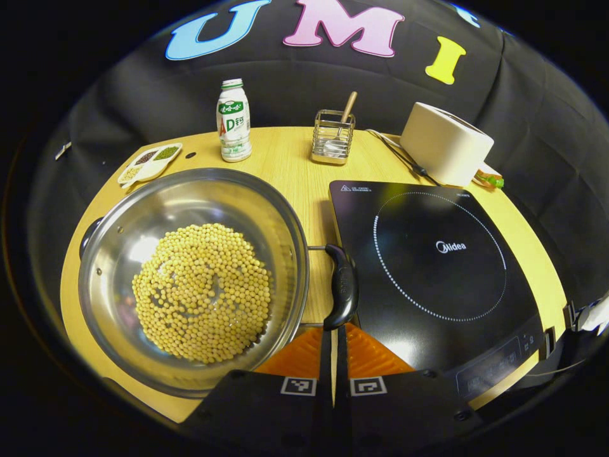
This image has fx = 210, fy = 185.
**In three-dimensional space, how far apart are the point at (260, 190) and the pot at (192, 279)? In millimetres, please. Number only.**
141

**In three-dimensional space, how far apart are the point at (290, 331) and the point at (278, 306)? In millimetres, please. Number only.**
64

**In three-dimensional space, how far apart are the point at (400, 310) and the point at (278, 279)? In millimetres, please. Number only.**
123

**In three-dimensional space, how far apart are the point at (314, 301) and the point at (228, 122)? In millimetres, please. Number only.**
370

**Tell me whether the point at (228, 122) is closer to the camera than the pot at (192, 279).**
No.

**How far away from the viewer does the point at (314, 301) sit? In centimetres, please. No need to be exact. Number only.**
20

